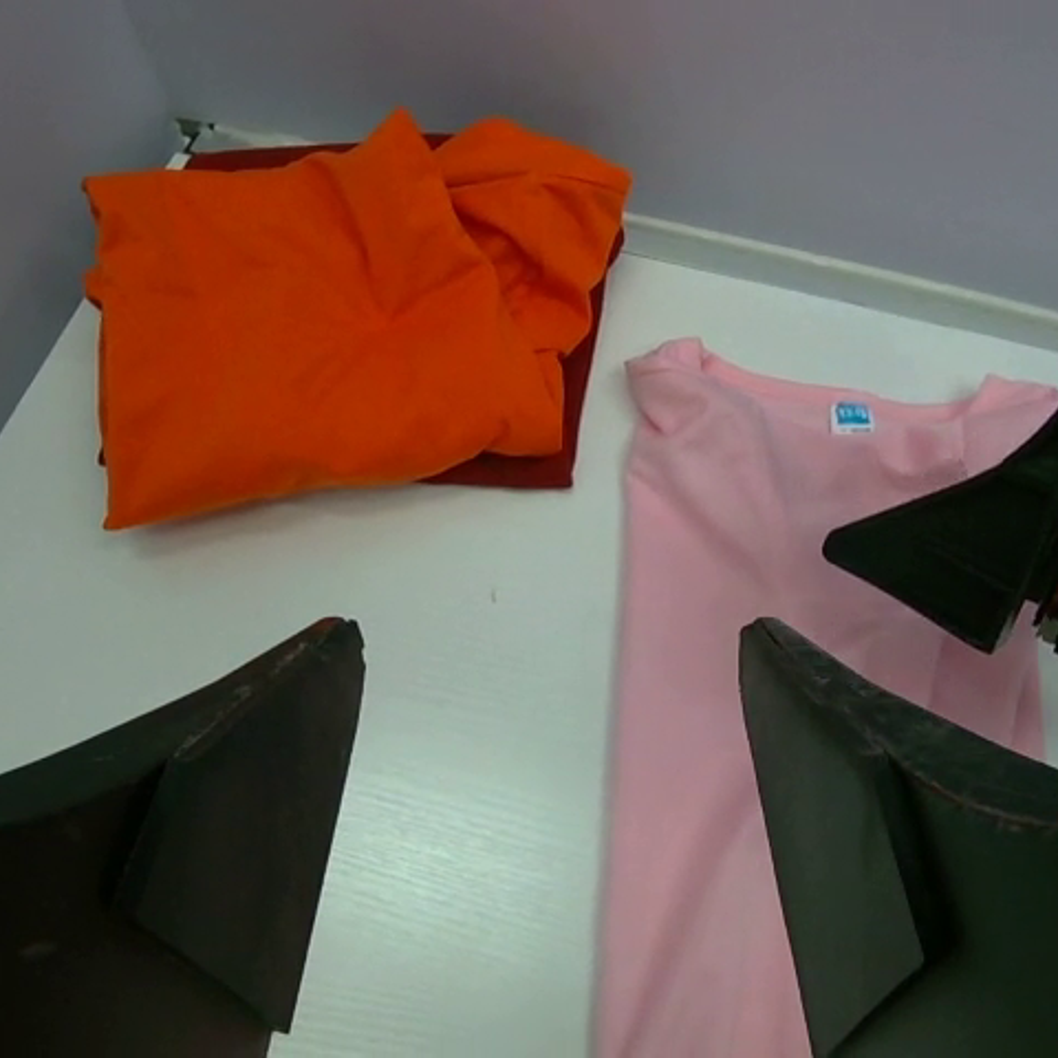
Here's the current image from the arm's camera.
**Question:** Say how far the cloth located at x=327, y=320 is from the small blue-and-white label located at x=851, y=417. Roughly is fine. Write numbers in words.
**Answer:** twenty-nine centimetres

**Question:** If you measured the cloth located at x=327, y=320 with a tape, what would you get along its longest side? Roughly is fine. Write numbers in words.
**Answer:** twenty-six centimetres

